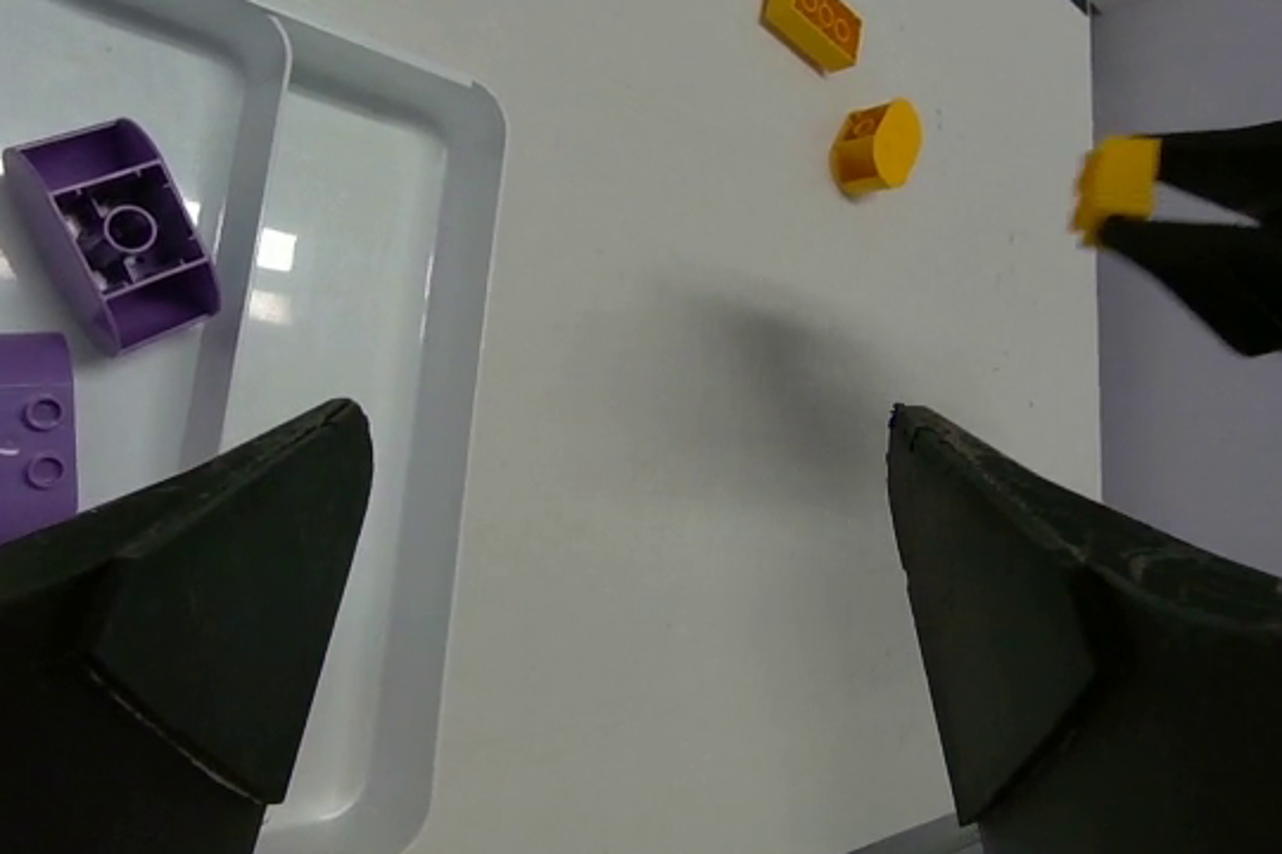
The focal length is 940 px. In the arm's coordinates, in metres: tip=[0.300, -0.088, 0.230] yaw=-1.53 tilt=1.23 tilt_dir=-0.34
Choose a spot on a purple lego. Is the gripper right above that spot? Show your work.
Purple lego: pixel (98, 202)
Going straight down, the gripper lands at: (169, 454)
Offset right in the picture ≈ -0.038 m
Offset up in the picture ≈ 0.067 m
Picture right, in the arm's axes = (cos(yaw), sin(yaw)) = (cos(-1.53), sin(-1.53)) = (0.041, -0.999)
Picture up, in the arm's axes = (-sin(yaw), cos(yaw)) = (0.999, 0.041)
Move = offset right × picture right + offset up × picture up = -0.038 × (0.041, -0.999) + 0.067 × (0.999, 0.041) = (0.065, 0.041) m
Goal = tip + move = (0.300, -0.088) + (0.065, 0.041) = (0.365, -0.047) m
Distance to move = √(0.065² + 0.041²) = 0.077 m
Lined up (within 0.02 m)? 0.077 ≥ 0.02, so no
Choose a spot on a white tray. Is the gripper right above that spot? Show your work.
White tray: pixel (335, 167)
Going straight down, the gripper lands at: (169, 454)
Offset right in the picture ≈ 0.046 m
Offset up in the picture ≈ 0.107 m
Picture right, in the arm's axes = (cos(yaw), sin(yaw)) = (cos(-1.53), sin(-1.53)) = (0.041, -0.999)
Picture up, in the arm's axes = (-sin(yaw), cos(yaw)) = (0.999, 0.041)
Move = offset right × picture right + offset up × picture up = 0.046 × (0.041, -0.999) + 0.107 × (0.999, 0.041) = (0.109, -0.042) m
Goal = tip + move = (0.300, -0.088) + (0.109, -0.042) = (0.409, -0.130) m
Distance to move = √(0.109² + (-0.042)²) = 0.117 m
Lined up (within 0.02 m)? 0.117 ≥ 0.02, so no
